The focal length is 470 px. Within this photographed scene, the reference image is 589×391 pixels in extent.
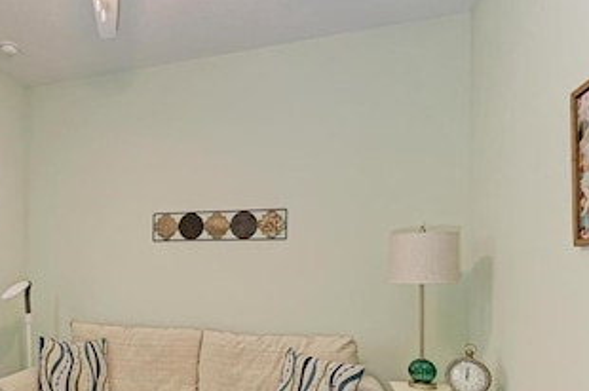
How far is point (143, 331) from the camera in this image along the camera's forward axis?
2.75 m

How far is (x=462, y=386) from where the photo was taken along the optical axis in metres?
2.30

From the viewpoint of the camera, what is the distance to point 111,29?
6.35ft

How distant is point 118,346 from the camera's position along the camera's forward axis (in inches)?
106

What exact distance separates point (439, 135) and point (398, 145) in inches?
8.9

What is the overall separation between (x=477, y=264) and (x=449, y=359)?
1.85ft

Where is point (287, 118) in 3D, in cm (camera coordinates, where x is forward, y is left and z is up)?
(318, 9, 47)

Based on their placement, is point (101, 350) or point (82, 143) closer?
point (101, 350)

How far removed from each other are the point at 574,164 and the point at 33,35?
2.79 m

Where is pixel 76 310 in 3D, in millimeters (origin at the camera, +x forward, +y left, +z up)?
(3102, 1605, -831)

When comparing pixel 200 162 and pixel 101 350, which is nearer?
pixel 101 350

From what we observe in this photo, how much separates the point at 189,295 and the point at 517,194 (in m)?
1.90

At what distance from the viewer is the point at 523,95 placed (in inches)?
92.1

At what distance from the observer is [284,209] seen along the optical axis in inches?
121

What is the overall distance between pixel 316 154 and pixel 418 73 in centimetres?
72

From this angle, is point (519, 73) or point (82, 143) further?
point (82, 143)

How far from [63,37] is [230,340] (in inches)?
83.6

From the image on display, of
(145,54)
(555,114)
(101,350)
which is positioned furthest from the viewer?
(145,54)

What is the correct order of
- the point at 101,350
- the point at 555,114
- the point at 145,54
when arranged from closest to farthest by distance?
the point at 555,114 → the point at 101,350 → the point at 145,54

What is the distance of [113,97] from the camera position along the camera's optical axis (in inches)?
132

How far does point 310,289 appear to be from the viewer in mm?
2973

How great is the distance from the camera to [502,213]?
2494 mm

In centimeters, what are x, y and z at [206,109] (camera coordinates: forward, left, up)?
(325, 63, 57)
